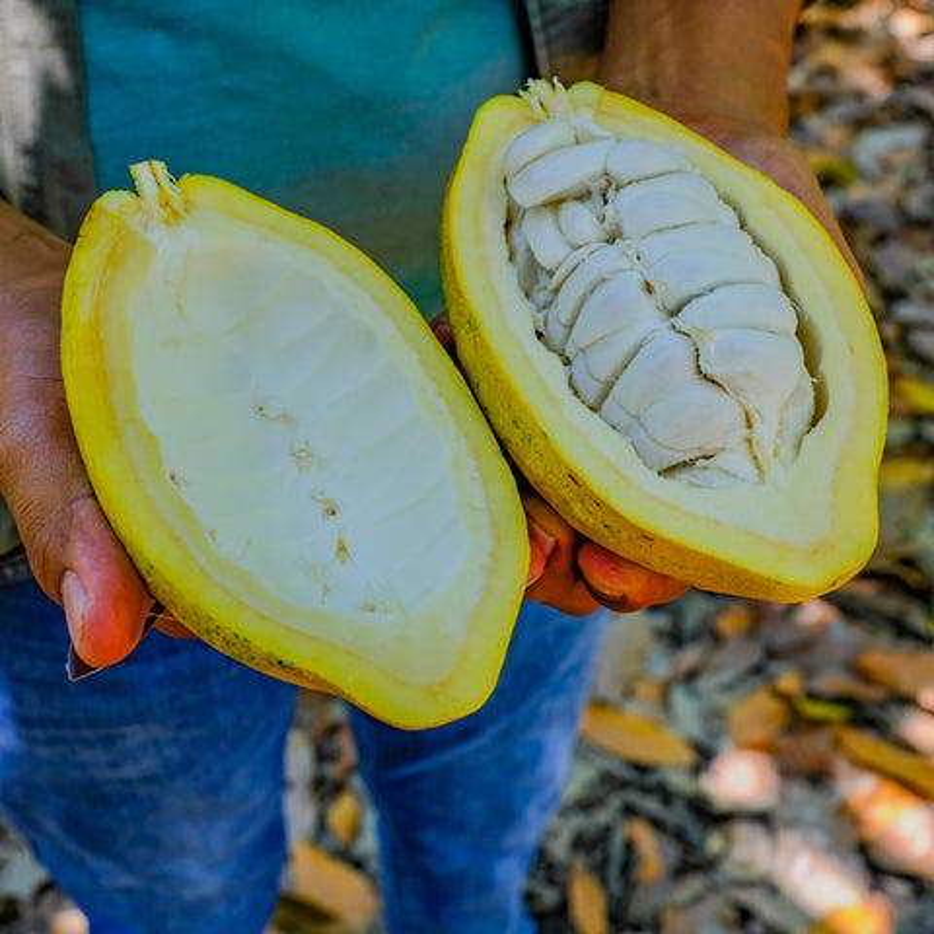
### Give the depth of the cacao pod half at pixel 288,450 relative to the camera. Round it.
0.45 m

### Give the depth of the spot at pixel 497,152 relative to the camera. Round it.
0.48 m

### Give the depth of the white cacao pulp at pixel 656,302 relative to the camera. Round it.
0.45 m

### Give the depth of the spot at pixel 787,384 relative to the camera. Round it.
0.44 m

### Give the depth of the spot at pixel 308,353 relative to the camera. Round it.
0.46 m

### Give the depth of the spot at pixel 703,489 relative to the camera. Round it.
0.44 m

